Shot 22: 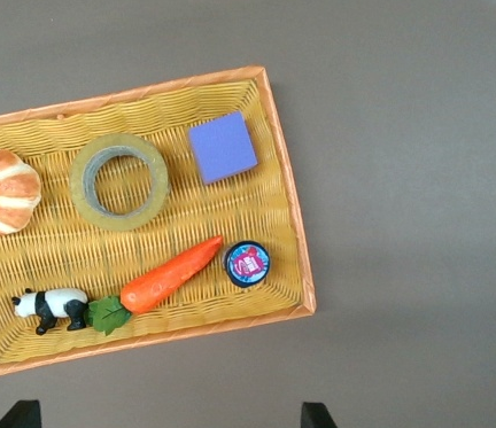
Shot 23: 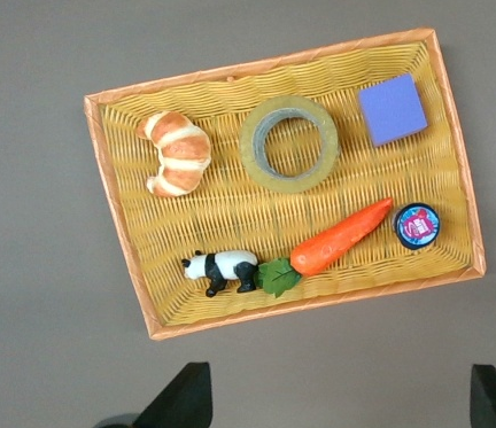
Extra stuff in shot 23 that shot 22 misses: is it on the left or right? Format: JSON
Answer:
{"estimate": "left"}
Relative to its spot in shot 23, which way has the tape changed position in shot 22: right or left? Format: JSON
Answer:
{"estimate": "left"}
